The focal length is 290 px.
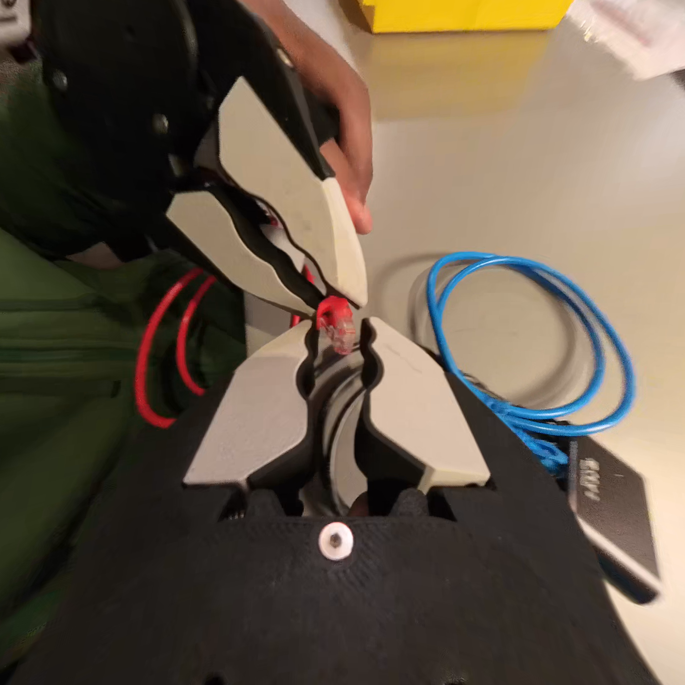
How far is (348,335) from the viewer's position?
0.387ft

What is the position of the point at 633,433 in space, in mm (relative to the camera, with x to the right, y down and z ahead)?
(208, 65, 205)

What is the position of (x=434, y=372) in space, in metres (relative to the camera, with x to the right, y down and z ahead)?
(0.030, 0.010, 0.094)

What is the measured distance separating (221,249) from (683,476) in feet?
1.070

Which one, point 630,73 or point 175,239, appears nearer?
point 175,239

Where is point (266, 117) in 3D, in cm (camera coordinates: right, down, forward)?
(-2.6, -7.7, 9.9)

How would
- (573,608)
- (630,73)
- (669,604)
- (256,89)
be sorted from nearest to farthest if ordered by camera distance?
(573,608)
(256,89)
(669,604)
(630,73)

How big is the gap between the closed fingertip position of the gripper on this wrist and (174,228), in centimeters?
8.8

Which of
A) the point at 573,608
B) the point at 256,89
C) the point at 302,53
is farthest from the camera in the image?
the point at 302,53

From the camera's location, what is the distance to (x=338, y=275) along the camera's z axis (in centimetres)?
12.2

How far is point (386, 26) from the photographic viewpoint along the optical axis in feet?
1.148

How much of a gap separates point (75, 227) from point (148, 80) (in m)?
0.229

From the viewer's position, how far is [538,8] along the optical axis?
14.47 inches

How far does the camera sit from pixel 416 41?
1.185ft

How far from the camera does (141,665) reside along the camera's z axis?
38 millimetres

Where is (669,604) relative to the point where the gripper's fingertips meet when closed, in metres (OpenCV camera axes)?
(0.194, 0.164, 0.026)

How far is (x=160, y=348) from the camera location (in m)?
0.255

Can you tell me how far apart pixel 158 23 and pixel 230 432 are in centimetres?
12.7

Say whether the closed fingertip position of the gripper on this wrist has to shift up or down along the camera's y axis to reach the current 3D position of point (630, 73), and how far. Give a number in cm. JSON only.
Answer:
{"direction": "up", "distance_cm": 34.3}

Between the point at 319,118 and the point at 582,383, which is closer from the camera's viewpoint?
the point at 319,118

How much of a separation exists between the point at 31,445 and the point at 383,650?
0.237m

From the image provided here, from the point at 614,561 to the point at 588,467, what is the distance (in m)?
0.044

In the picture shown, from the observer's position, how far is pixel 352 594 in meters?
0.044

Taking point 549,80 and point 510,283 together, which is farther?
point 549,80

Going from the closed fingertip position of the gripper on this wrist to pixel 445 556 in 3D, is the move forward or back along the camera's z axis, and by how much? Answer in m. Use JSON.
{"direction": "back", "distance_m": 0.096}

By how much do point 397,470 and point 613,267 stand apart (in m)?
0.315

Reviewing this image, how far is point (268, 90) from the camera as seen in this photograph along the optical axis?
9.5cm
